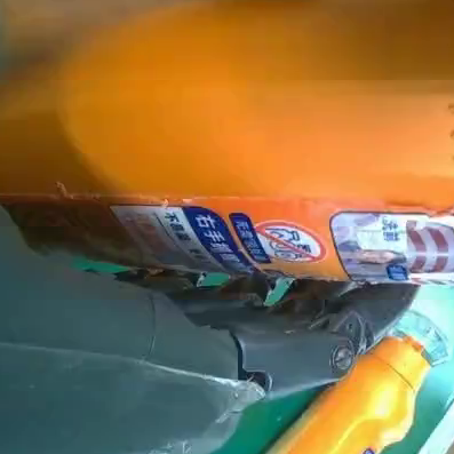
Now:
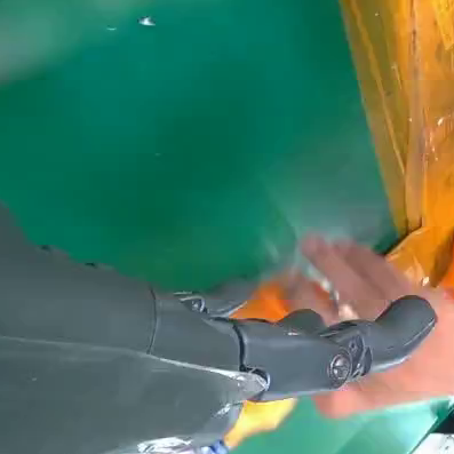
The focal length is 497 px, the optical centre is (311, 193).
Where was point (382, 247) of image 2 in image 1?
hidden
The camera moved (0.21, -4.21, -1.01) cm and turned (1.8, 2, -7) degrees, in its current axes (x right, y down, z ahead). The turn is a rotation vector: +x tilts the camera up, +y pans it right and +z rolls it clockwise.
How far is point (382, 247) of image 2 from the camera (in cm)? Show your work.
Same point in image 1: hidden, so can't triangulate
Estimated depth ~ 40.8 cm
